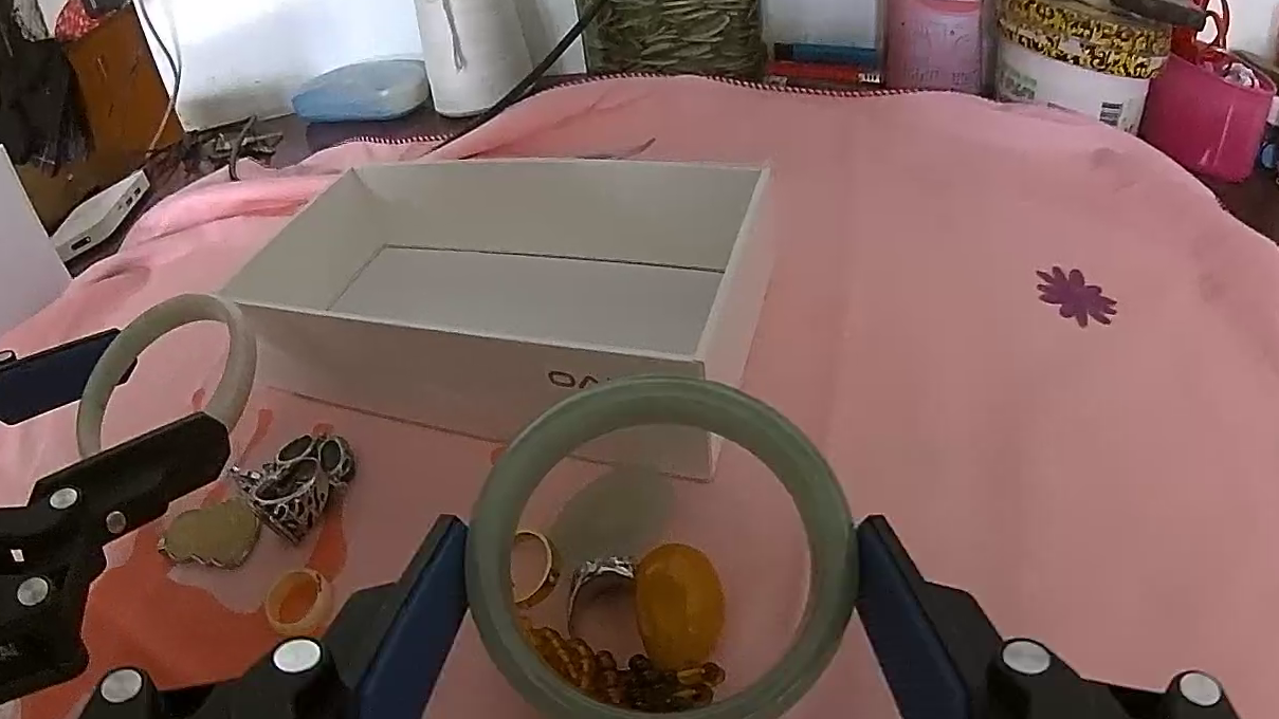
Considering only the image's vertical axis, to reach the pink cloth at pixel x=1168, y=471, which way does the amber stone need to move?
=> up
i need to know: does the white box at pixel x=474, y=294 go farther from the camera or closer to the camera when it's moved to the amber stone?
=> closer
Against the white box at pixel x=474, y=294, is the amber stone positioned right or left in this shot?
=> right
In camera-relative terms, what left/right, up/down and forward/back movement carries the pink cloth at pixel x=1168, y=471 to the position of the white box at pixel x=474, y=294? Measure in cm. Positive means right and up and forward.
=> [-22.9, 6.0, 9.9]
